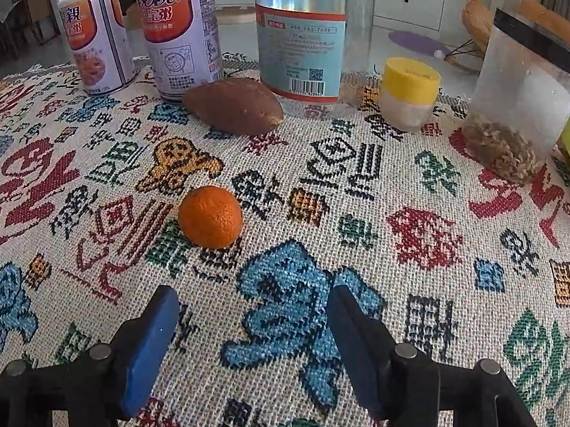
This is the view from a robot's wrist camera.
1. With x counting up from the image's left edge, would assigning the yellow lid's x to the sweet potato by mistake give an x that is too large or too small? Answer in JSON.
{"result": "too large"}
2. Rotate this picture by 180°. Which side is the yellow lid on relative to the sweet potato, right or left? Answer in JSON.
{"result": "left"}
